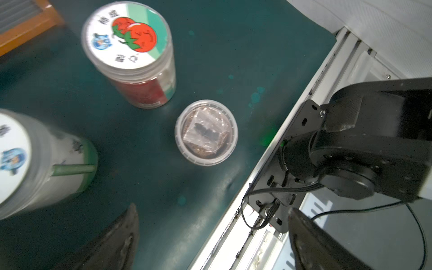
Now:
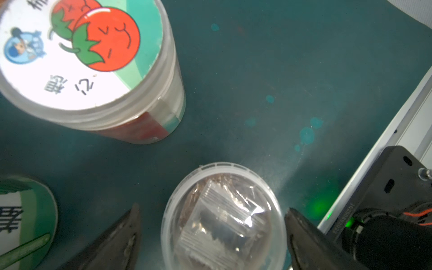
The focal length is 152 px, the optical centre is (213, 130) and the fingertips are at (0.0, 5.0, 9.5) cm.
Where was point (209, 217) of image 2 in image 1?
[199, 126]
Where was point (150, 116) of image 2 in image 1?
[158, 81]
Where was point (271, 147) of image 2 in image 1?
[233, 105]
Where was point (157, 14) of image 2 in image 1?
[163, 25]
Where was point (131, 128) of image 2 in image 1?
[150, 86]
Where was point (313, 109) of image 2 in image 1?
[258, 81]
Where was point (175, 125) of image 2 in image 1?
[170, 95]
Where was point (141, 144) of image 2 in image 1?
[149, 108]
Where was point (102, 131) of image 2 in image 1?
[138, 85]
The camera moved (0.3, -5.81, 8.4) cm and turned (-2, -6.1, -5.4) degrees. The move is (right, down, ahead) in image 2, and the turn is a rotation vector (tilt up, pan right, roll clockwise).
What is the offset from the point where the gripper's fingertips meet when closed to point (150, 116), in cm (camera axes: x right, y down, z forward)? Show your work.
In image 1: (158, 81)
Lens distortion: small, but non-square pixels can throw off triangulation
Estimated depth ≈ 9.4 cm
Right of the camera = (x - centre x) × depth / focal length = (150 - 213) × 9.4 / 152 = -3.9 cm
Down from the camera = (y - centre y) × depth / focal length = (116 - 130) × 9.4 / 152 = -0.9 cm
From the fingertips = (right, down, depth) - fingertips = (-3.9, -0.9, 9.4) - (0.0, 5.0, 9.5) = (-3.9, -5.9, -0.1) cm
Between the fingers? no
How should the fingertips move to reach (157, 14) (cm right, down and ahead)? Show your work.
In image 1: (163, 25)
Lens distortion: small
Without the rotation = (163, 25) rotated by (2, 6.1, 5.4) degrees = (190, 16)
Parallax in x = 190 - 157 = 33 px
Pixels from centre = 190 - 213 = -23 px
Depth = (focal length × move right - pixels from centre × move ahead) / parallax = (152 × 0.3 - (-23) × 8.4) / 33 = (45.6 - (-193.2)) / 33 = 238.8 / 33 = 7.2 cm
Right of the camera ≈ -2.7 cm
Down from the camera ≈ -5.2 cm
From the fingertips = (right, down, depth) - fingertips = (-2.7, -5.2, 7.2) - (0.0, 5.0, 9.5) = (-2.7, -10.2, -2.3) cm
Between the fingers? no
